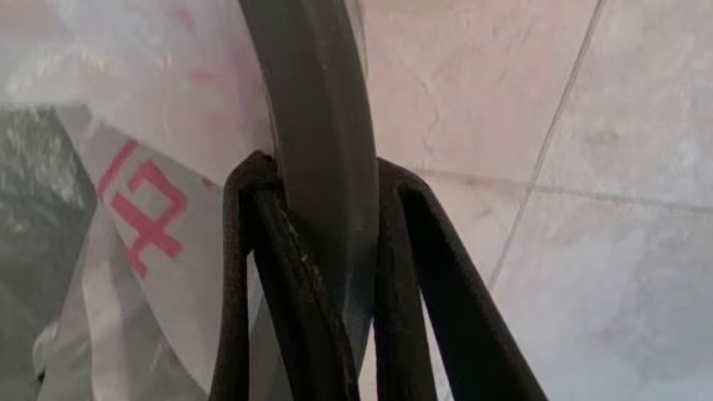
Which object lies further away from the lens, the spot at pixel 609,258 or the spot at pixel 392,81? spot at pixel 609,258
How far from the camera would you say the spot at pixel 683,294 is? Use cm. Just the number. 50.6
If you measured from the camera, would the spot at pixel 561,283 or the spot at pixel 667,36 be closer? spot at pixel 667,36
